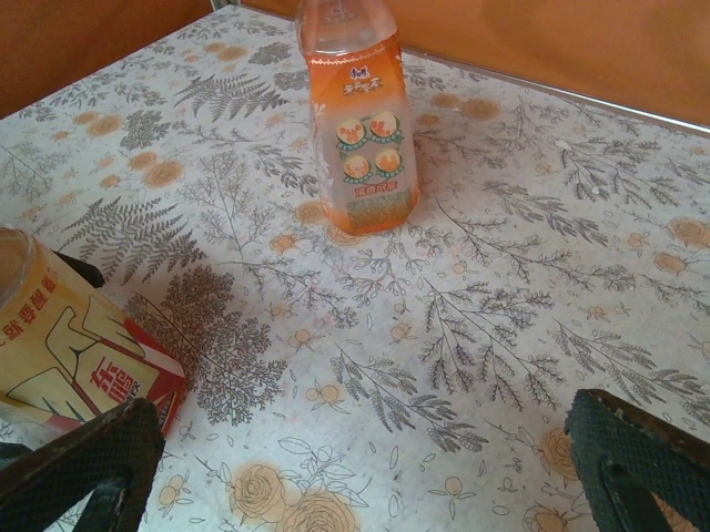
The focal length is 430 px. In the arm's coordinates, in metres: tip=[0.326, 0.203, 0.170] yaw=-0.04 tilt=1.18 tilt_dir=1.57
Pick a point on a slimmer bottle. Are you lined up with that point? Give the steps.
Slimmer bottle: pixel (61, 338)
Where the gripper would land if it went straight down: below the picture
Error right in the picture ≈ -0.139 m
Error up in the picture ≈ 0.063 m
Picture right, in the arm's axes = (cos(yaw), sin(yaw)) = (cos(-0.04), sin(-0.04)) = (0.999, -0.040)
Picture up, in the arm's axes = (-sin(yaw), cos(yaw)) = (0.040, 0.999)
Move = error right × picture right + error up × picture up = -0.139 × (0.999, -0.040) + 0.063 × (0.040, 0.999) = (-0.136, 0.068) m
New position = tip + move = (0.326, 0.203) + (-0.136, 0.068) = (0.190, 0.271) m
Distance to move = √((-0.136)² + 0.068²) = 0.152 m
Lined up (within 0.02 m)? 0.152 ≥ 0.02, so no
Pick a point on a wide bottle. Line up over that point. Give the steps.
Wide bottle: pixel (357, 123)
Where the gripper would land if it went straight down: below the picture
Error right in the picture ≈ -0.005 m
Error up in the picture ≈ 0.195 m
Picture right, in the arm's axes = (cos(yaw), sin(yaw)) = (cos(-0.04), sin(-0.04)) = (0.999, -0.040)
Picture up, in the arm's axes = (-sin(yaw), cos(yaw)) = (0.040, 0.999)
Move = error right × picture right + error up × picture up = -0.005 × (0.999, -0.040) + 0.195 × (0.040, 0.999) = (0.003, 0.195) m
New position = tip + move = (0.326, 0.203) + (0.003, 0.195) = (0.329, 0.398) m
Distance to move = √(0.003² + 0.195²) = 0.195 m
Lined up before the move (within 0.02 m)? 0.195 ≥ 0.02, so no
